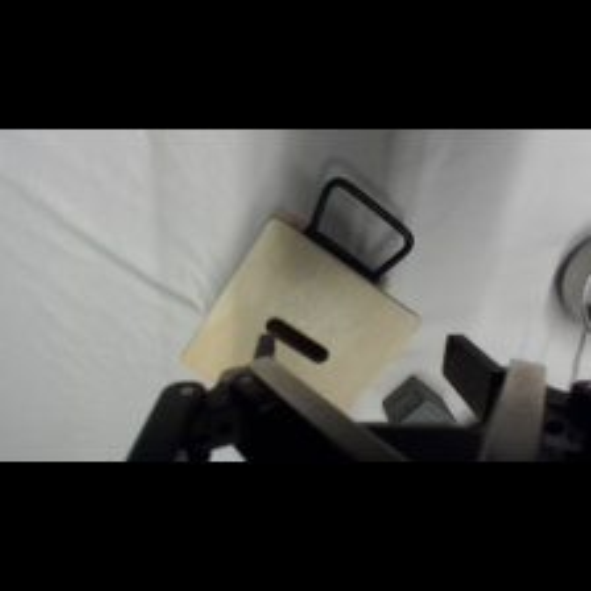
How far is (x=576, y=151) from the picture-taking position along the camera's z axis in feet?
1.068

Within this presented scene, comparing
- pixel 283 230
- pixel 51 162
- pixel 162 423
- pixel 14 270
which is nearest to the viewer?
pixel 162 423

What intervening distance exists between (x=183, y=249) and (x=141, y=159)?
0.100m

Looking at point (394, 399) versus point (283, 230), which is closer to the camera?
point (283, 230)

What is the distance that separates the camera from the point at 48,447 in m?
0.449

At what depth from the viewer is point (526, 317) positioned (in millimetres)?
382

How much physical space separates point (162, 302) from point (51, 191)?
0.162m

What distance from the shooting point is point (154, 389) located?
1.371ft

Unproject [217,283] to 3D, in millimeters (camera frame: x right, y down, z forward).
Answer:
(-92, -19, 372)

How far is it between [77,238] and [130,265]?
0.204 ft

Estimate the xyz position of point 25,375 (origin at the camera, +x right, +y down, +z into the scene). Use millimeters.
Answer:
(-351, 99, 412)

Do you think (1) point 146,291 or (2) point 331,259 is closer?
(2) point 331,259

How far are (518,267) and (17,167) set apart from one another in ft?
1.824

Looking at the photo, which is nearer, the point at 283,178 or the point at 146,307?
the point at 283,178

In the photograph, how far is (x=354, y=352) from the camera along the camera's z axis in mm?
284

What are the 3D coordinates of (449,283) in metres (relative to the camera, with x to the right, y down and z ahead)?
(0.177, -0.018, 0.370)

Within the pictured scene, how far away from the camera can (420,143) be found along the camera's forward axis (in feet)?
1.066

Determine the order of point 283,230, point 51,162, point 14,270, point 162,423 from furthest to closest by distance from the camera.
point 14,270 > point 51,162 > point 283,230 > point 162,423

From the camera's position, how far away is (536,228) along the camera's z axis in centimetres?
34.9

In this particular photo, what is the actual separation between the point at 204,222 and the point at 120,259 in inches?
4.27

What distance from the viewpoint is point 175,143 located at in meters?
0.327

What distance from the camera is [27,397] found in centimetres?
42.2

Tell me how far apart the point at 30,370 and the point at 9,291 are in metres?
0.107
